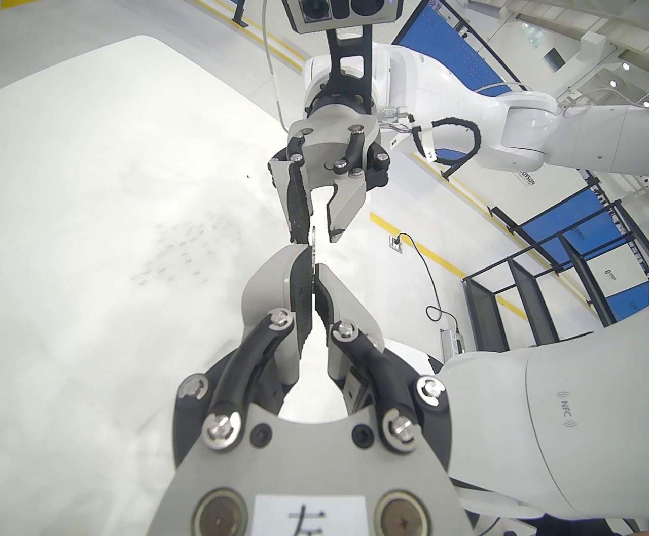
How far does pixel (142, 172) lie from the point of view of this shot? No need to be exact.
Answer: 12 in.
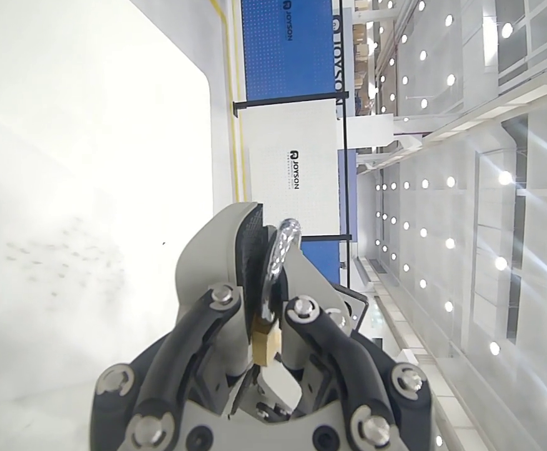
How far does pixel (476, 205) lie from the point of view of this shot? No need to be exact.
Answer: 203 in.
